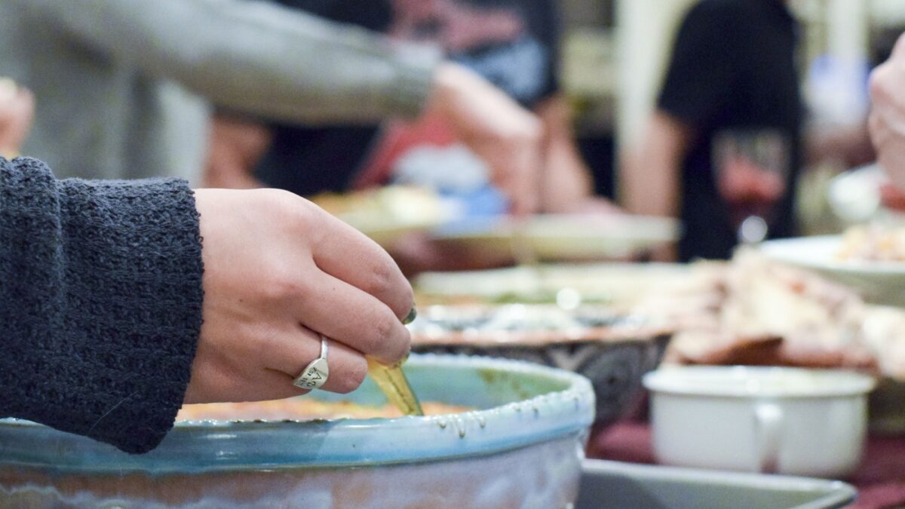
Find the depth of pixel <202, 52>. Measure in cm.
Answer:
189.9 centimeters
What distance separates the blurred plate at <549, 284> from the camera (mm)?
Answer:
1625 millimeters
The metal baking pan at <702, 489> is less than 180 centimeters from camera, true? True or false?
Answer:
true
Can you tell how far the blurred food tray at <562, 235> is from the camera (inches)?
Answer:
81.7 inches
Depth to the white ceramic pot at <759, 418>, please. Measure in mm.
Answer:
1060 millimeters
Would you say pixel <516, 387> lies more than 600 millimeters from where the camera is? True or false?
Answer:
true
